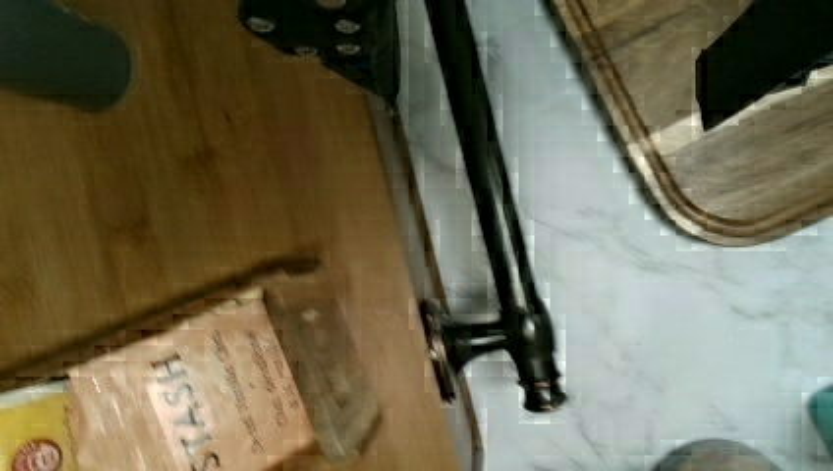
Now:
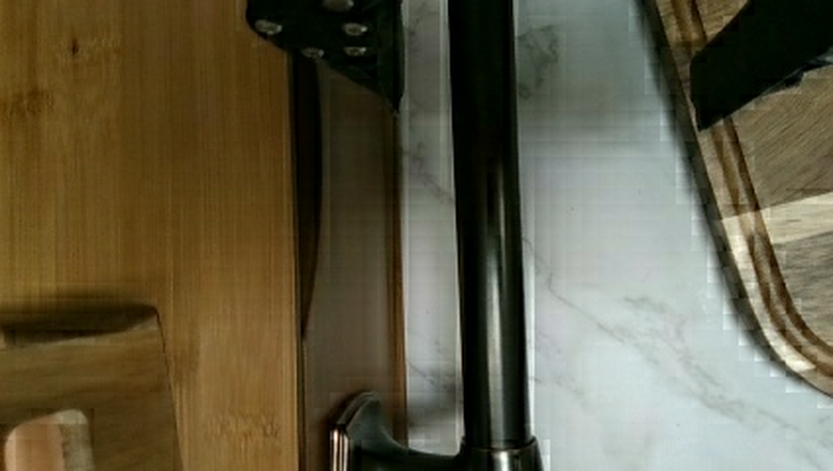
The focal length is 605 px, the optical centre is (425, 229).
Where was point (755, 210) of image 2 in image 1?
[647, 137]
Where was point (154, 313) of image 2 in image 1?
[318, 262]
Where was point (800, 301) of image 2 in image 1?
[685, 188]
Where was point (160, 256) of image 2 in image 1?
[313, 230]
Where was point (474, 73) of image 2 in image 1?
[463, 86]
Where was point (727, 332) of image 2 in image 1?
[648, 221]
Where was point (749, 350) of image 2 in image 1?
[663, 228]
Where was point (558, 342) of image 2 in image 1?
[540, 250]
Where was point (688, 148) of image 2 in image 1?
[597, 103]
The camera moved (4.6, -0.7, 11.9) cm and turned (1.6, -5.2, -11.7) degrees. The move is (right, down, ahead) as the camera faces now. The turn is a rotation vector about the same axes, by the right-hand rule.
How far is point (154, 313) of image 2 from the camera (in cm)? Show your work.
In image 1: (318, 262)
Lens distortion: small
Corrected for the turn = (318, 262) rotated by (-1.6, 5.2, 11.7) degrees = (367, 262)
Parallax in x = 367 − 154 = 213 px
Pixels from centre = 367 − 425 = -58 px
Depth = (focal length × move right − pixels from centre × move ahead) / parallax = (605 × 4.6 − (-58) × 11.9) / 213 = (2783 − (-690.2)) / 213 = 3473.2 / 213 = 16.3 cm
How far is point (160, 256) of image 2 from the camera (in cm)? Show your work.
In image 1: (313, 230)
Lens distortion: small
Corrected for the turn = (313, 230) rotated by (-1.6, 5.2, 11.7) degrees = (369, 230)
Parallax in x = 369 − 160 = 209 px
Pixels from centre = 369 − 425 = -56 px
Depth = (focal length × move right − pixels from centre × move ahead) / parallax = (605 × 4.6 − (-56) × 11.9) / 209 = (2783 − (-666.4)) / 209 = 3449.4 / 209 = 16.5 cm
